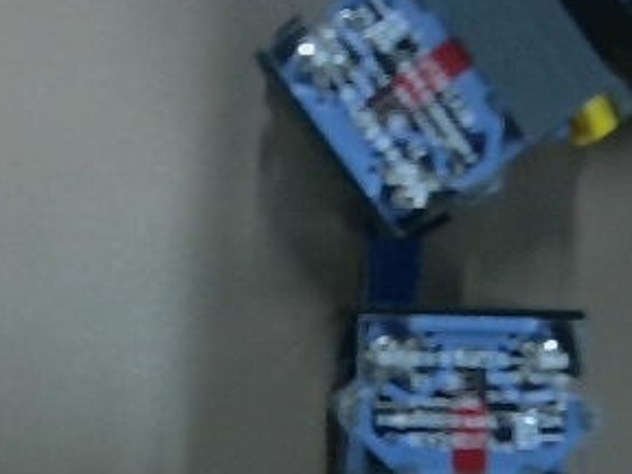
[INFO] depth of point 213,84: 0.172 metres
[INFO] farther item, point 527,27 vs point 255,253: point 255,253
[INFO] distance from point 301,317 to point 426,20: 0.054 metres
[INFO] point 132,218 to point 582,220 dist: 0.076 metres
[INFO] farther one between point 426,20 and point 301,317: point 301,317
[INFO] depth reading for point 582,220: 0.173 metres
